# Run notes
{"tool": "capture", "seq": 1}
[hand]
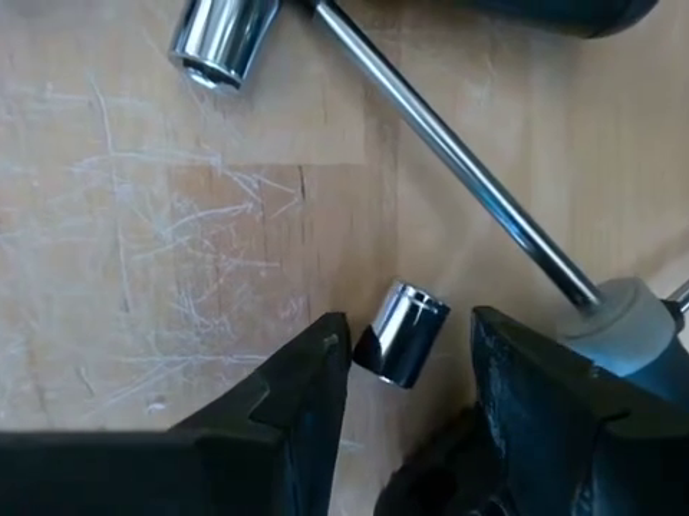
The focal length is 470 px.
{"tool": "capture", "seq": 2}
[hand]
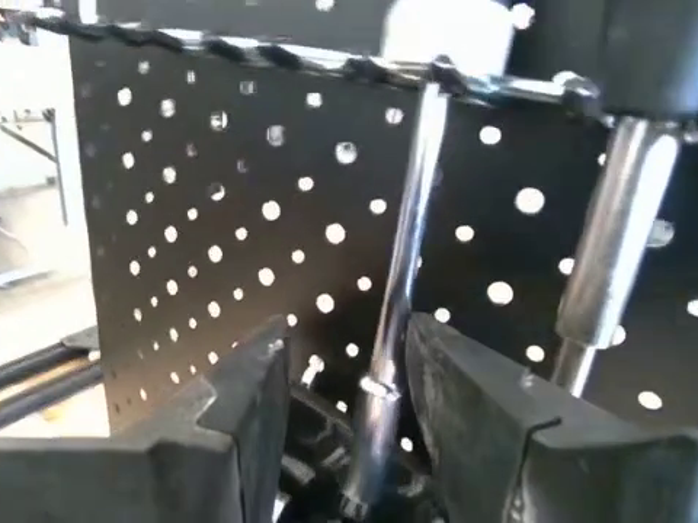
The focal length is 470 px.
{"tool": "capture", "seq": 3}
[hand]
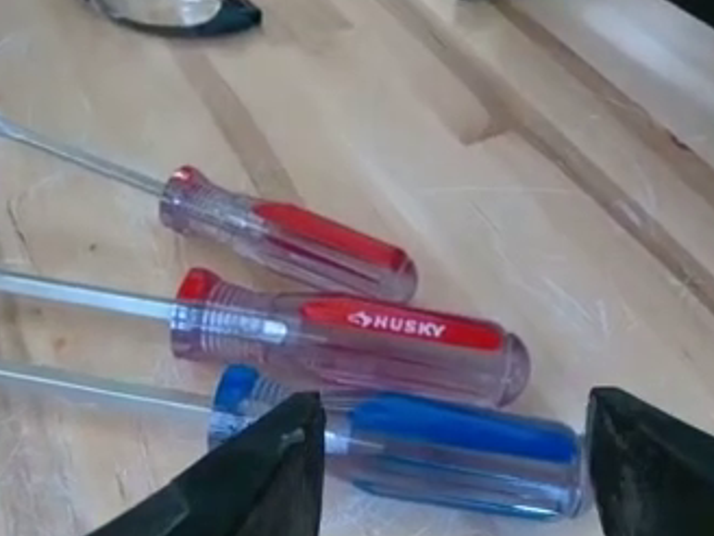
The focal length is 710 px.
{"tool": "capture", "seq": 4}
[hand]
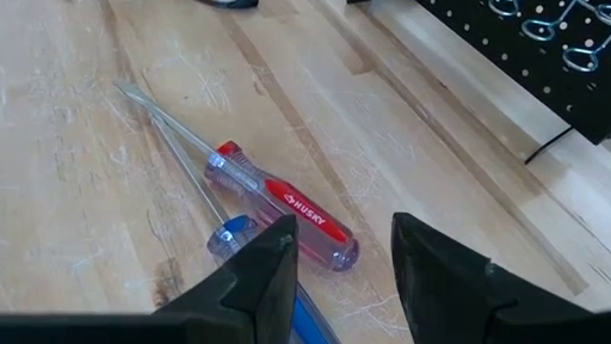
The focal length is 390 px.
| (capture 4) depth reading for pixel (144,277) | 21.5 centimeters. |
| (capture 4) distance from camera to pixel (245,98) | 31.4 centimeters. |
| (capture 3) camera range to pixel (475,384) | 20.3 centimeters. |
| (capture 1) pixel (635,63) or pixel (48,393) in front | Pixel (48,393). |
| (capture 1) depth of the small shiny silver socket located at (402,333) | 10.4 centimeters. |
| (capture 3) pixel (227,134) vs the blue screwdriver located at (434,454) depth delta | 12.0 centimeters. |
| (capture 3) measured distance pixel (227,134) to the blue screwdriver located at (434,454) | 17.6 centimeters. |
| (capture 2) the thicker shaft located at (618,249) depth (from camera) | 9.1 centimeters. |
